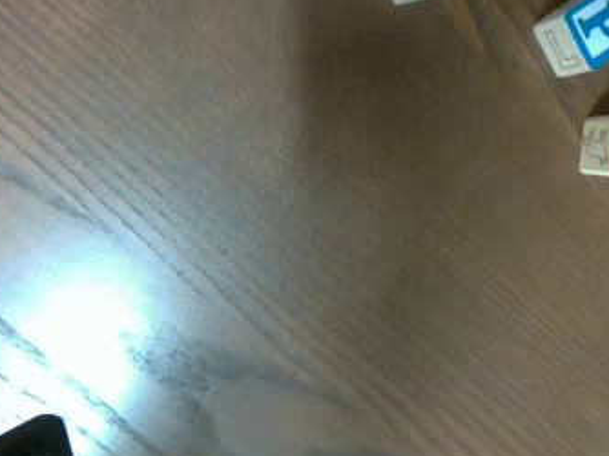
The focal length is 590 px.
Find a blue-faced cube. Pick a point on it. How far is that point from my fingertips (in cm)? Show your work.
Where the fingertips would meet: at (350, 452), depth ≈ 9.5 cm
Blue-faced cube: at (589, 31), depth ≈ 27.0 cm
Forward = object depth - fingertip depth = 27.0 - 9.5 = 17.5 cm
Right of the fingertips ≈ 10.8 cm
Down from the fingertips ≈ -13.0 cm
Straight-line distance = √(forward² + right² + down²) = √(17.5² + 10.8² + (-13.0)²) = 24.3 cm
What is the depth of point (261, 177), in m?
0.284
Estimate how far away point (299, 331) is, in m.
0.299
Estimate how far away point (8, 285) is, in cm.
27.1
